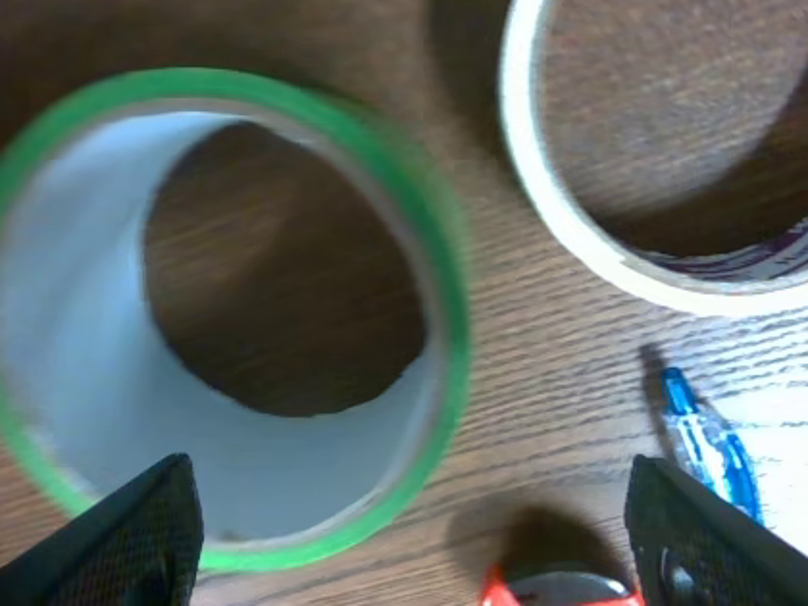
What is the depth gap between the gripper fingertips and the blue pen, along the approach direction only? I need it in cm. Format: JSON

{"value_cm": 4.1}

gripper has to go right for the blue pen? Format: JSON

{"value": true}

